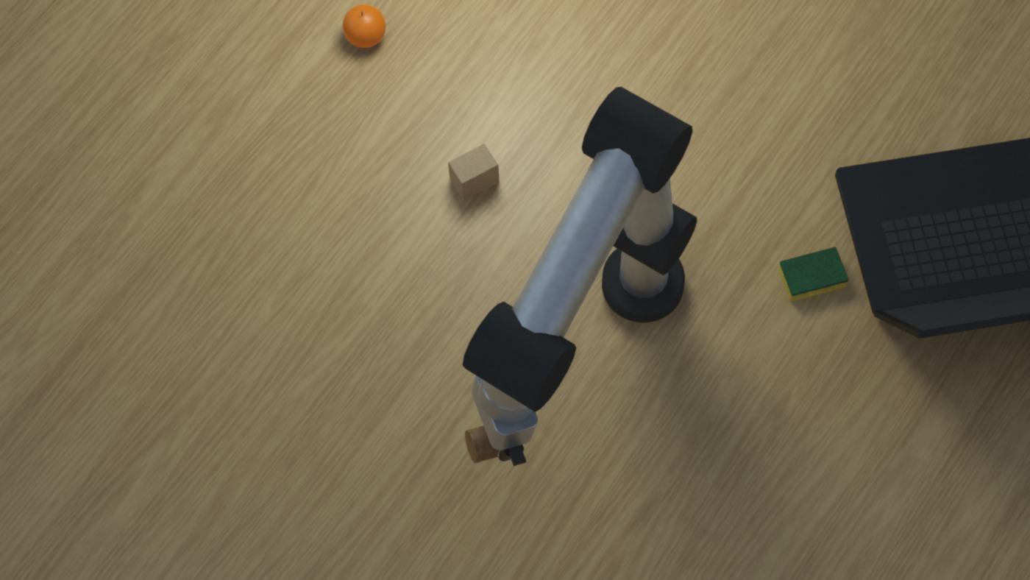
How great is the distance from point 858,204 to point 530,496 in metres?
0.649

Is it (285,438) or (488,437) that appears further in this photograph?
(285,438)

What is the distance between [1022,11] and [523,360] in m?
1.192

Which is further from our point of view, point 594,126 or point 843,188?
point 843,188

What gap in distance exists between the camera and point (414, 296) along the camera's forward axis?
2.585m

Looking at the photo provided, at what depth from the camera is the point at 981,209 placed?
2.612 metres

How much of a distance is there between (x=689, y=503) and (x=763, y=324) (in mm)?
290

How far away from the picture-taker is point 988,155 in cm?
265.0

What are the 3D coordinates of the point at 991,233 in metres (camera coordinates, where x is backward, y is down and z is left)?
(-2.597, -0.081, -0.688)

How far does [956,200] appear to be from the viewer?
2.620m

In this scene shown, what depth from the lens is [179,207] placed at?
2.652 metres

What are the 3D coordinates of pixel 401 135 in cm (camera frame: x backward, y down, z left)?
(-269.6, -23.1, 17.0)

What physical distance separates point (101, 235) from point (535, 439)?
0.711 meters

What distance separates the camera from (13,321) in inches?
101.62

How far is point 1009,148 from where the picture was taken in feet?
8.709

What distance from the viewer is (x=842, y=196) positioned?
2.628 meters

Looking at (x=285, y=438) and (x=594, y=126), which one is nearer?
(x=594, y=126)
